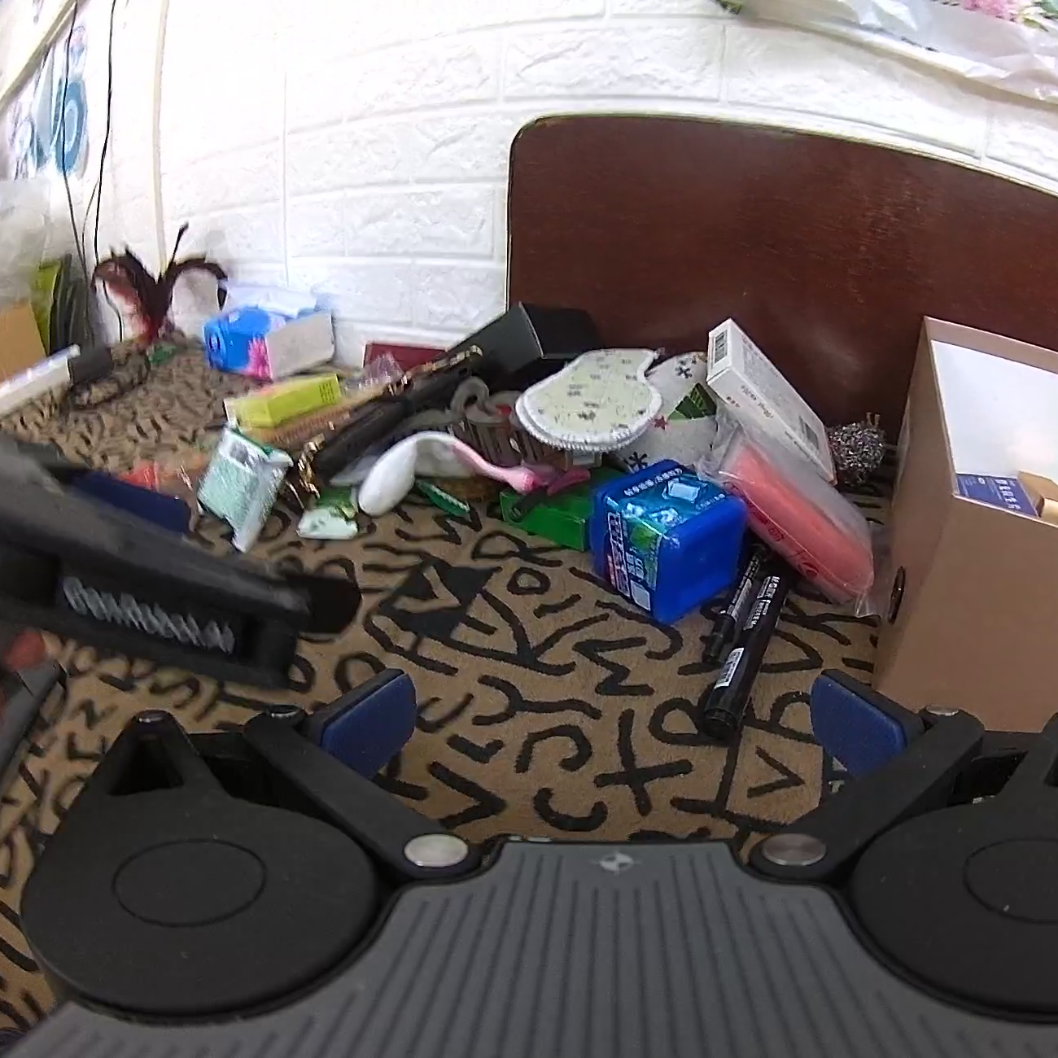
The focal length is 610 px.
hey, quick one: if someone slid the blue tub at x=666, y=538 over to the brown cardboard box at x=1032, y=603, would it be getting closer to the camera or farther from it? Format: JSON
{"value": "closer"}
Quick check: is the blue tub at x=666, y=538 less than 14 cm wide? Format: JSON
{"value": true}
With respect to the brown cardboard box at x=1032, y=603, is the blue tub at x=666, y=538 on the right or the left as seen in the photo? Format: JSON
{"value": "left"}
